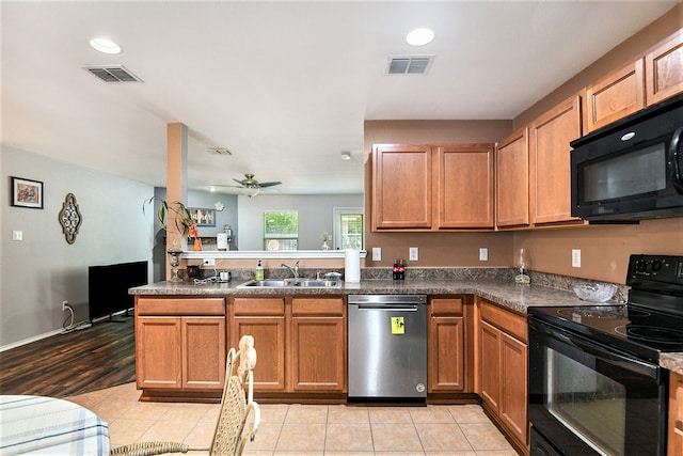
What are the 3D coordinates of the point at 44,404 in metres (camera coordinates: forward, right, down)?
(1.19, -1.07, 0.64)

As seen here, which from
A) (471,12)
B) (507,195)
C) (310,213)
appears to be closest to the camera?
(471,12)

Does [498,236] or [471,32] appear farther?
[498,236]

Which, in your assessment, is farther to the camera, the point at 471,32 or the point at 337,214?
the point at 337,214

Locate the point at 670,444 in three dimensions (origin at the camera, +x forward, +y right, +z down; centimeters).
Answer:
(110, 110, 72)

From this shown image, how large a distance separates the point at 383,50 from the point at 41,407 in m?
2.32

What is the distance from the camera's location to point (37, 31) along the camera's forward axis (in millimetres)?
1822

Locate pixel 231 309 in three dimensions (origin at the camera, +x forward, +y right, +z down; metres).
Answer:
(2.59, -0.87, 0.64)

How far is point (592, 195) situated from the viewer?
1724mm

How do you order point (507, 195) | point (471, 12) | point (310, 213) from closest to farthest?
point (471, 12) → point (507, 195) → point (310, 213)

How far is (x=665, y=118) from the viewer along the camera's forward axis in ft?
4.36

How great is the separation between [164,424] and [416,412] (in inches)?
72.3

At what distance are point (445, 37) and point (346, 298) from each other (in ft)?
6.11

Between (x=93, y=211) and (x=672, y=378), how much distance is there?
6714 millimetres

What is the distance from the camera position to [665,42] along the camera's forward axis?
4.61ft

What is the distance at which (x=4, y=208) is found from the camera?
3945 millimetres

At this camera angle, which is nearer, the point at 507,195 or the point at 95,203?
the point at 507,195

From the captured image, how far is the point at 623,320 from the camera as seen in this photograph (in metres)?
1.53

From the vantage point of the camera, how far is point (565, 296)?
2.17 metres

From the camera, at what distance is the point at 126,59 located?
210 centimetres

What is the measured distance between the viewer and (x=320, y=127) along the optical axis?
350 centimetres

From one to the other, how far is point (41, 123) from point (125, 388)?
2.68m

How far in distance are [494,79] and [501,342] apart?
1839mm
